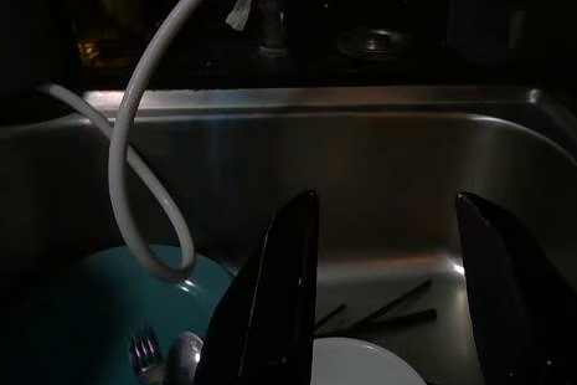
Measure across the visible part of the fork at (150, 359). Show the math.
Actual size: about 2.5 cm
Edges: (131, 364), (162, 356)
Size in pixels = sqrt((162 - 131)^2 + (364 - 356)^2) = 32 px
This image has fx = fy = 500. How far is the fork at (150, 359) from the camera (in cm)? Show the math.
Depth = focal length * actual size / size in pixels = 500 * 2.5 / 32 = 39.1 cm
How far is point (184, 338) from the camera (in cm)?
42.7
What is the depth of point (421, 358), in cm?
45.1
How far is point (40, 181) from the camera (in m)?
0.430
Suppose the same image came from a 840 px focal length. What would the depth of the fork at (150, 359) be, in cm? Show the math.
Depth = focal length * actual size / size in pixels = 840 * 2.5 / 32 = 65.6 cm
